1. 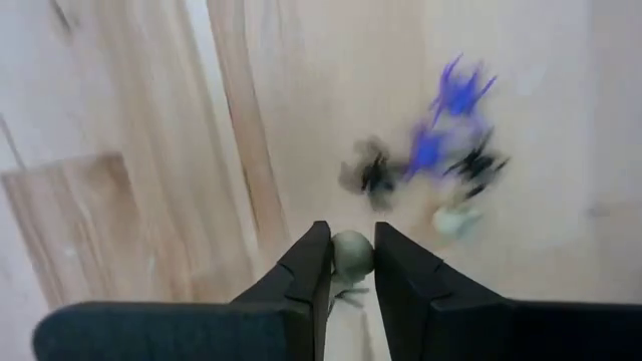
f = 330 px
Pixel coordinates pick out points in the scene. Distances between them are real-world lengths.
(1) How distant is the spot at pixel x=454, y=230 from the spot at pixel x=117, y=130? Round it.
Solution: Approximately 15 cm
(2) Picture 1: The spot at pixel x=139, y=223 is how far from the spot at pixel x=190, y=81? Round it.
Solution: Approximately 6 cm
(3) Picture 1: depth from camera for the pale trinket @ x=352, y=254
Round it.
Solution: Approximately 10 cm
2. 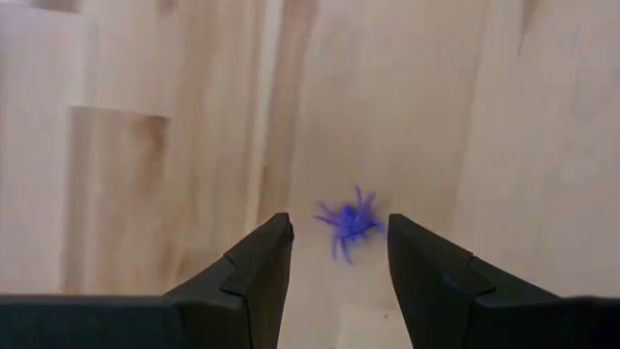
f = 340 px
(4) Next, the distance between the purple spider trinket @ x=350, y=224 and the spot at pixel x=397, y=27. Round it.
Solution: Approximately 9 cm
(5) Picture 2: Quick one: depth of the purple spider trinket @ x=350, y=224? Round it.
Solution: Approximately 15 cm
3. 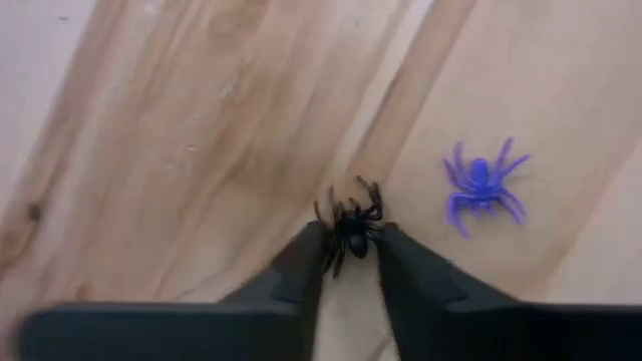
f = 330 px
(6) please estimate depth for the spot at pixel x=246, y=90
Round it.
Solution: Approximately 9 cm
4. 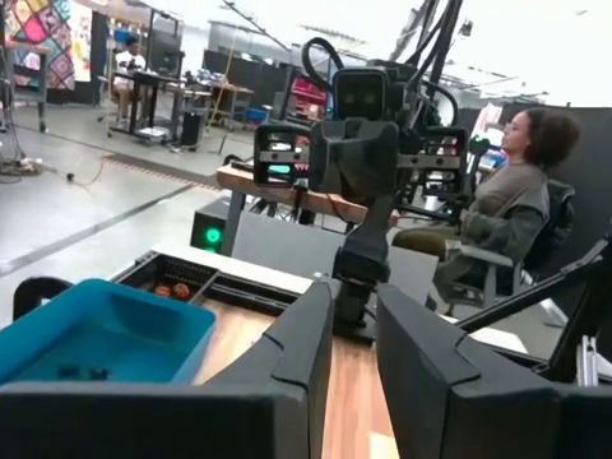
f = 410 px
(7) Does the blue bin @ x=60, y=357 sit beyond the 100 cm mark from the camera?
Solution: No
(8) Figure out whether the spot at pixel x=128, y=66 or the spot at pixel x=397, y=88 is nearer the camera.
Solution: The spot at pixel x=397, y=88
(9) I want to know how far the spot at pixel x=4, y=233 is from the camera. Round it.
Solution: Approximately 258 cm
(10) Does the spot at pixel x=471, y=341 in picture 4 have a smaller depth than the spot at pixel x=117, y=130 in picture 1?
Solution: Yes
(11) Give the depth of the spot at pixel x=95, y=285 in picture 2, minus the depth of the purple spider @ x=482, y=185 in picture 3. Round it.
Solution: 5 cm
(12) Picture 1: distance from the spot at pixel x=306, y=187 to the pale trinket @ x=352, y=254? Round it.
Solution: Approximately 5 cm
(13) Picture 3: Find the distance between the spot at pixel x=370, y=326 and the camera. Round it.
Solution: Approximately 10 cm
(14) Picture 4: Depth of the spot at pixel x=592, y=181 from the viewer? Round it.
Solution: Approximately 297 cm
